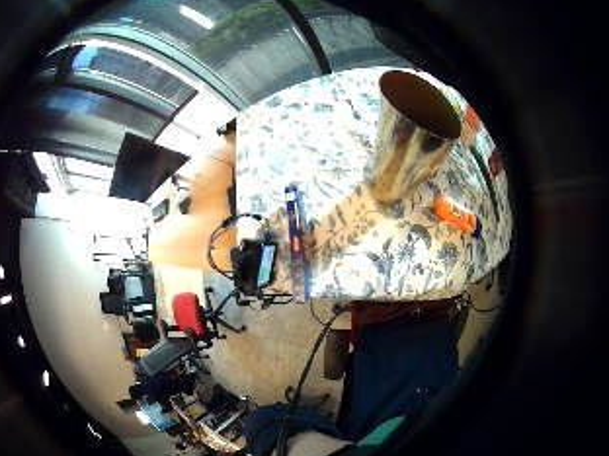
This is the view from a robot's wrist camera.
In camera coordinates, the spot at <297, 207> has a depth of 34 centimeters.
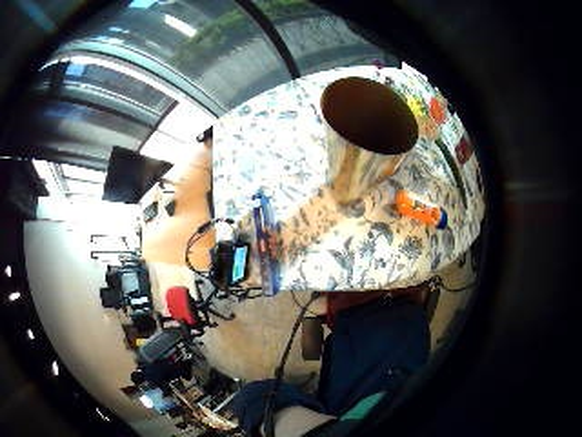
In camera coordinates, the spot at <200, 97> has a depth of 73 centimeters.
